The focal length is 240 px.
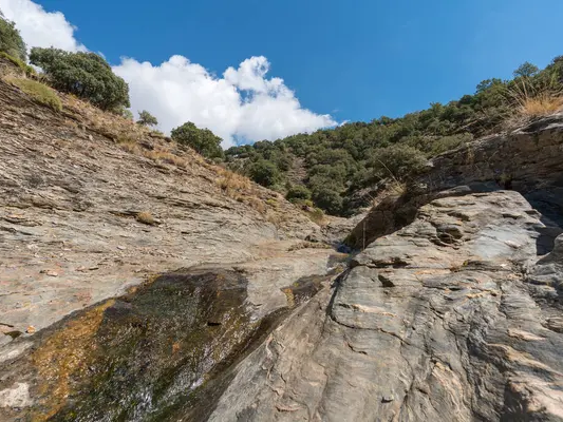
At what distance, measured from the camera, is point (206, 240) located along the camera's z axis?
8.15m

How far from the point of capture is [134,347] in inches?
133

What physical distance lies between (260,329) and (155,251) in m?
3.99

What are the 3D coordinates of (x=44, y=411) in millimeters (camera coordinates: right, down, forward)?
(-2429, 2062, 2492)

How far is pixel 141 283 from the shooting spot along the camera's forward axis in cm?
479

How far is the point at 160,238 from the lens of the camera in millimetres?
7095

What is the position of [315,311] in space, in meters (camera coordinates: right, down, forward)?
(0.42, 1.27, 3.08)

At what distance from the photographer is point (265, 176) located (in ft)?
88.2

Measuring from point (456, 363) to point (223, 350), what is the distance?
2990mm

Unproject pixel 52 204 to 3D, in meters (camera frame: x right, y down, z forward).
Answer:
(-5.50, -0.17, 5.83)

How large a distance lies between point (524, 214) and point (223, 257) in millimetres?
6848

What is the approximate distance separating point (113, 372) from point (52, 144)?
24.5 feet

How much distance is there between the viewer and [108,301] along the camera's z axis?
13.4 feet

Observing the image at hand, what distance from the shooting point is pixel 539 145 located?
4.60 metres

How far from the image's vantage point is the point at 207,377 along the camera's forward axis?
322cm

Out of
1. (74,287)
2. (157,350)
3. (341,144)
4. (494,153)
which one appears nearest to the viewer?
(157,350)

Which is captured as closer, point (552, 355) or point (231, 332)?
point (552, 355)

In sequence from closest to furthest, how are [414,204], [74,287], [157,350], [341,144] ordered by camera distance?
[157,350], [74,287], [414,204], [341,144]

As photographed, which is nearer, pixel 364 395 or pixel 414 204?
pixel 364 395

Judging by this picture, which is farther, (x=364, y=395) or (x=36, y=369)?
(x=36, y=369)

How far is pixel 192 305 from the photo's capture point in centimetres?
440

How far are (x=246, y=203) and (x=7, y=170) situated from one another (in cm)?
845

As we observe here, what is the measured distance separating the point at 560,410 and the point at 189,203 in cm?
953
